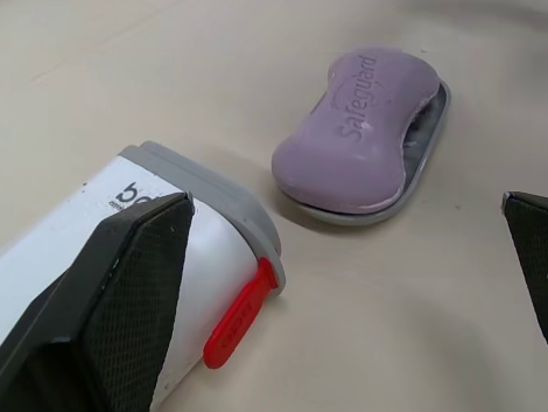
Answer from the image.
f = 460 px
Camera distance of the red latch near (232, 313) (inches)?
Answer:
5.0
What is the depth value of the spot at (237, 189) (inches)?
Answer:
5.7
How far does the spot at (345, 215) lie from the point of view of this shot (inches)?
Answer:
6.3
